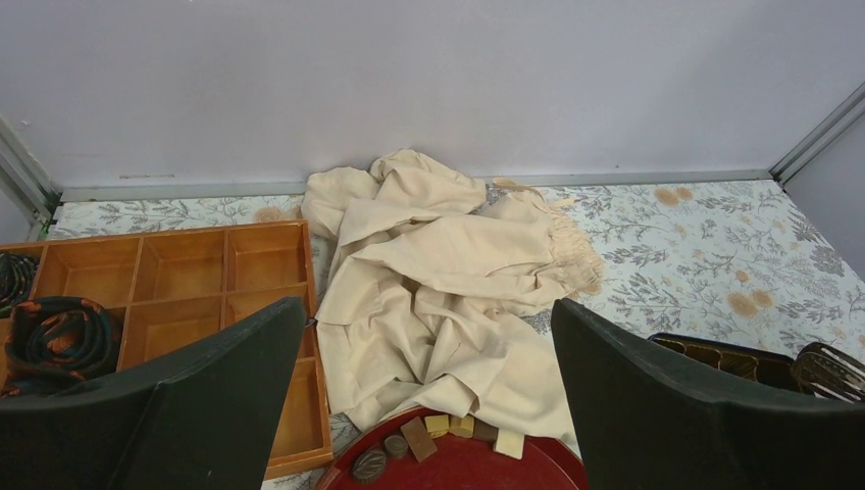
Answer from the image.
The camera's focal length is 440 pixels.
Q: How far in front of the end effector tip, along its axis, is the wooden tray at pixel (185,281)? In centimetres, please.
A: 20.3 cm.
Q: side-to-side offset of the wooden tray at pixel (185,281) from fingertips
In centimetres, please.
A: 27.6 cm to the left.
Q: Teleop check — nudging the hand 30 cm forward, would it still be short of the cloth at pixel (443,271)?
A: No.
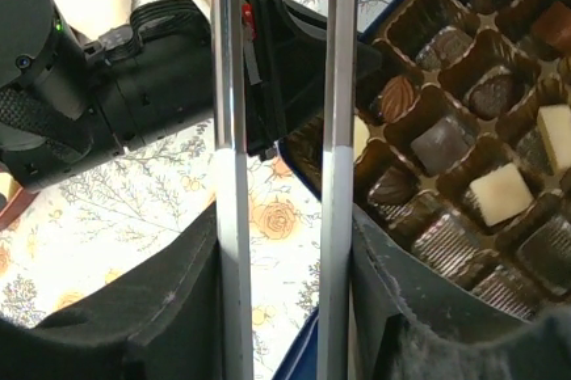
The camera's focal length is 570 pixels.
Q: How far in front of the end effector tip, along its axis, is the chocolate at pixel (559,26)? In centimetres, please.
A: 16.3 cm.
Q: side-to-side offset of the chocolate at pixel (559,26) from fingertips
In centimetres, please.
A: 14.7 cm to the right.
